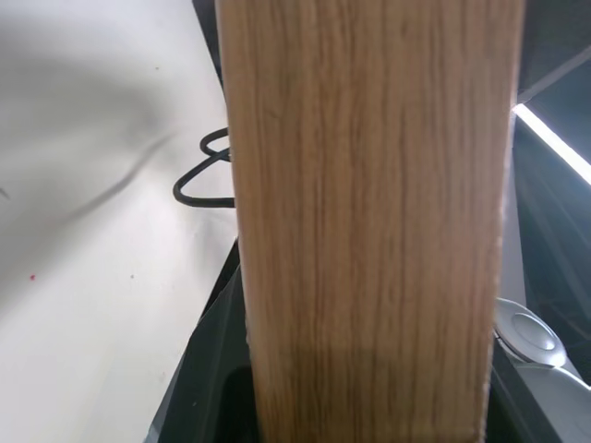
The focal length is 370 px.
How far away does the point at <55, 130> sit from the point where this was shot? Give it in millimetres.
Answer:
206 millimetres
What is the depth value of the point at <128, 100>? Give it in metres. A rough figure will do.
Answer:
0.29 metres
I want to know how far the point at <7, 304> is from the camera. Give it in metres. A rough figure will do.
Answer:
0.16 metres
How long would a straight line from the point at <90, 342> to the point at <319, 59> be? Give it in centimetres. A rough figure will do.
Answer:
21 centimetres
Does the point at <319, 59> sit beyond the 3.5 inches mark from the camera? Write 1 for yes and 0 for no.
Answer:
0
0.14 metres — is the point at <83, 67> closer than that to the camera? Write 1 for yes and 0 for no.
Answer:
0
